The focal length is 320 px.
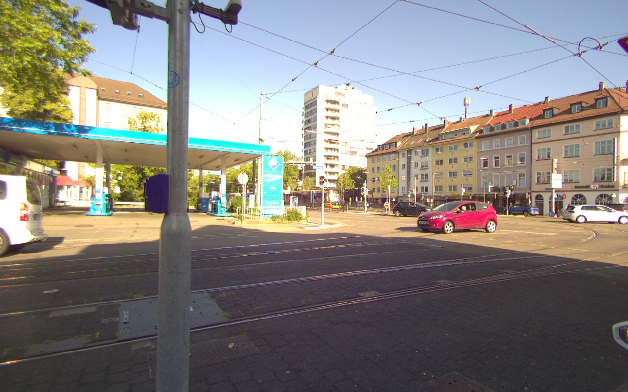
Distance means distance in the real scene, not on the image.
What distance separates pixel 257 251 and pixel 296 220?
441 inches

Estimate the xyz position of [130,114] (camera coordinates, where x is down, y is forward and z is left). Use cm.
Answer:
(-1389, 5567, 3223)

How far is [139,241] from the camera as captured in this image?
10.3 meters

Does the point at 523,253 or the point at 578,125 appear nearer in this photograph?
the point at 523,253

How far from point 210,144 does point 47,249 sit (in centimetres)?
1445

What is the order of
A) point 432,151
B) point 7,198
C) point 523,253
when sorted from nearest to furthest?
point 7,198 < point 523,253 < point 432,151

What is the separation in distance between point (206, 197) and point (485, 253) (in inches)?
1094

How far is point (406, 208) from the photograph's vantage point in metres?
31.5

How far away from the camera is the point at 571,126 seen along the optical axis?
4988 centimetres

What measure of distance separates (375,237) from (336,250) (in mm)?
3421

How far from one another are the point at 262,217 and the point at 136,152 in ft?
47.3

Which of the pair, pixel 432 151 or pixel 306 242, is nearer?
pixel 306 242

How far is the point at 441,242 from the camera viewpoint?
10.4 m

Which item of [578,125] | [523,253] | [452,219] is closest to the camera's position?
[523,253]

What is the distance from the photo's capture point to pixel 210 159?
29231mm

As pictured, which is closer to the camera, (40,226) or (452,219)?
(40,226)

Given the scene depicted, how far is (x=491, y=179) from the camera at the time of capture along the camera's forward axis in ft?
199

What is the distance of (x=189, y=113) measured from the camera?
62.3 inches

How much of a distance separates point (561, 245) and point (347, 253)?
285 inches

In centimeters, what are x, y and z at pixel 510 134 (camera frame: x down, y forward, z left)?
(-1104, 5766, -3476)

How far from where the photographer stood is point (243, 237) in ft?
36.7

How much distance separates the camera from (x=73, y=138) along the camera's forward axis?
785 inches

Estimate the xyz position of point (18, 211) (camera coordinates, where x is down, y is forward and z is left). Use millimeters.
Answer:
(287, 7512, 6961)
